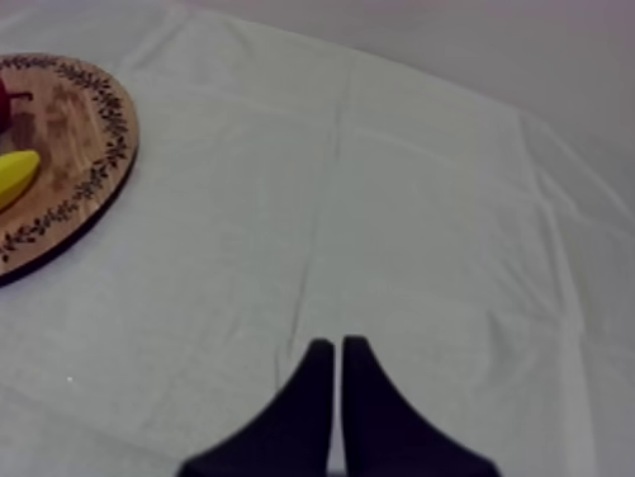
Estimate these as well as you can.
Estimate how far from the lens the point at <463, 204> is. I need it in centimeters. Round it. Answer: 43 centimeters.
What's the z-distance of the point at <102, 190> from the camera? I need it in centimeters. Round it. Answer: 34 centimeters.
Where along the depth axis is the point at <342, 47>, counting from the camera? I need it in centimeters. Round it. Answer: 60 centimeters.
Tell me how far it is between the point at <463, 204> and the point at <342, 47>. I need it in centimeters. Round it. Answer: 29 centimeters.
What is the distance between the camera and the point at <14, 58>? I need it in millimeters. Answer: 442 millimeters.
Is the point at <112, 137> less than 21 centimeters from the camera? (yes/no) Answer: No.
